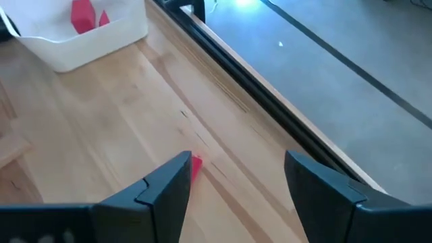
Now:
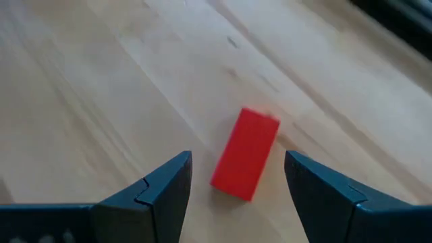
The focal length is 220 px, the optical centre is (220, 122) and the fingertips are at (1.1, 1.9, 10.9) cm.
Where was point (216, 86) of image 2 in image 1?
[171, 138]
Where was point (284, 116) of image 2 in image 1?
[206, 157]
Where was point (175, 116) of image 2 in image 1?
[146, 156]
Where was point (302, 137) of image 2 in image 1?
[216, 170]
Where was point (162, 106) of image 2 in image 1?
[139, 149]
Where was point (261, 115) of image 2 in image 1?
[192, 156]
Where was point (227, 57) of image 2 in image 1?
[179, 122]
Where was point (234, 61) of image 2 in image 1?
[183, 124]
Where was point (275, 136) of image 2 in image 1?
[201, 169]
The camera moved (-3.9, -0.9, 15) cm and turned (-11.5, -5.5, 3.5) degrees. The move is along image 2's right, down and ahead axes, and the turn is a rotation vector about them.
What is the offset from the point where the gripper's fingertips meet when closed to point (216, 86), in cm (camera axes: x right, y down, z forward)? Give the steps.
Match in image 1: (171, 138)
Lens distortion: small
With the camera's turn undone = (171, 138) rotated by (11.5, 5.5, -3.5) degrees = (192, 96)
Shift in x = 192 − 216 = -24 px
Pixels from centre = 192 − 220 = -28 px
Depth = (focal length × move right − pixels from centre × move ahead) ÷ shift = (220 × (-3.9) − (-28) × 15) ÷ (-24) = (-858 − (-420)) ÷ (-24) = -438 ÷ (-24) = 18.2 cm
Right of the camera = (x − centre x) × depth ÷ focal length = (216 − 220) × 18.2 ÷ 220 = -0.3 cm
Down from the camera = (y − centre y) × depth ÷ focal length = (86 − 122) × 18.2 ÷ 220 = -3.0 cm
From the fingertips = (right, down, depth) − fingertips = (-0.3, -3.0, 18.2) − (1.1, 1.9, 10.9) = (-1.4, -4.9, 7.3) cm
Between the fingers? no
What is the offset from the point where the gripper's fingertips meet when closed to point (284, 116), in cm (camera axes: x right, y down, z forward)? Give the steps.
Match in image 1: (206, 157)
Lens distortion: small
With the camera's turn undone = (206, 157) rotated by (11.5, 5.5, -3.5) degrees = (228, 113)
Shift in x = 228 − 284 = -56 px
Pixels from centre = 228 − 220 = 8 px
Depth = (focal length × move right − pixels from centre × move ahead) ÷ shift = (220 × (-3.9) − 8 × 15) ÷ (-56) = (-858 − 120) ÷ (-56) = -978 ÷ (-56) = 17.5 cm
Right of the camera = (x − centre x) × depth ÷ focal length = (284 − 220) × 17.5 ÷ 220 = 5.1 cm
Down from the camera = (y − centre y) × depth ÷ focal length = (116 − 122) × 17.5 ÷ 220 = -0.5 cm
From the fingertips = (right, down, depth) − fingertips = (5.1, -0.5, 17.5) − (1.1, 1.9, 10.9) = (4.0, -2.4, 6.6) cm
Between the fingers? no
